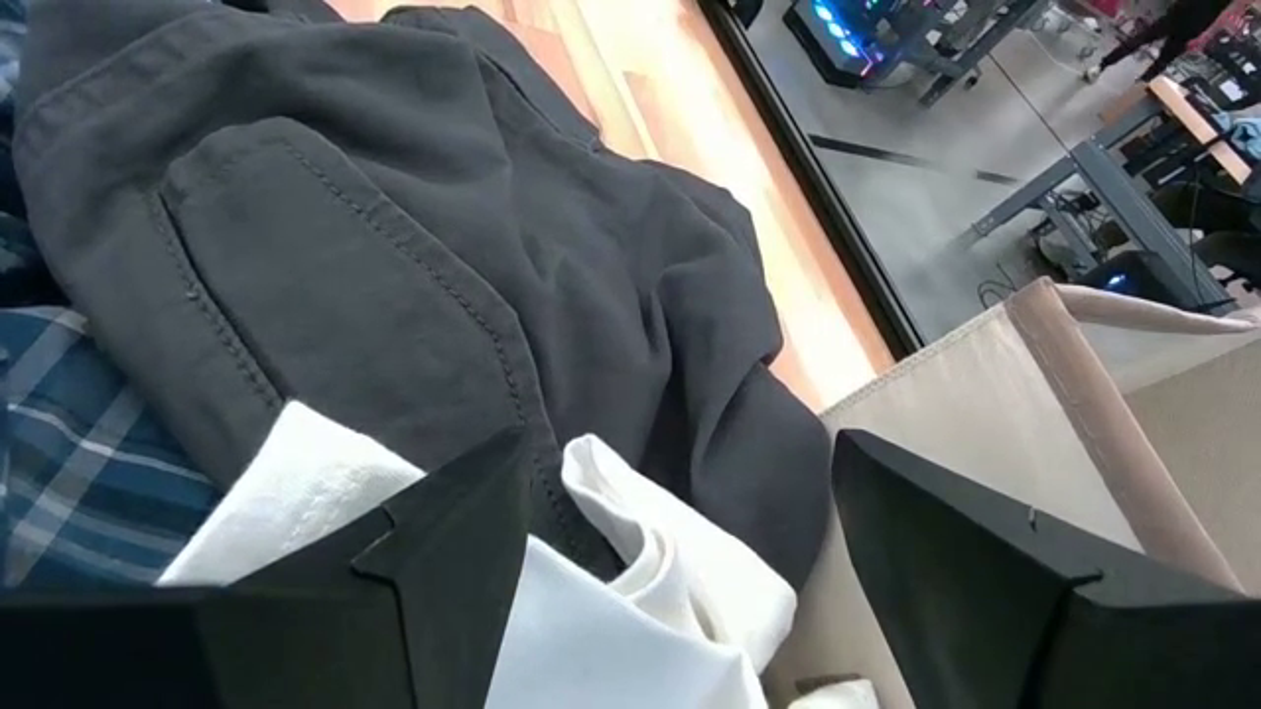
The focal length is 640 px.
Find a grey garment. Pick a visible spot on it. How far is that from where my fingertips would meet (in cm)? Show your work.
Where the fingertips would meet: at (692, 460), depth ≈ 10.9 cm
Grey garment: at (351, 233), depth ≈ 14.9 cm
Forward = object depth - fingertip depth = 14.9 - 10.9 = 4.0 cm
Right of the fingertips ≈ -7.6 cm
Down from the fingertips ≈ -4.6 cm
Straight-line distance = √(forward² + right² + down²) = √(4.0² + (-7.6)² + (-4.6)²) = 9.7 cm
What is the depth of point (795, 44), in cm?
272.7
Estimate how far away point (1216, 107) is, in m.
2.158
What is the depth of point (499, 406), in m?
0.152
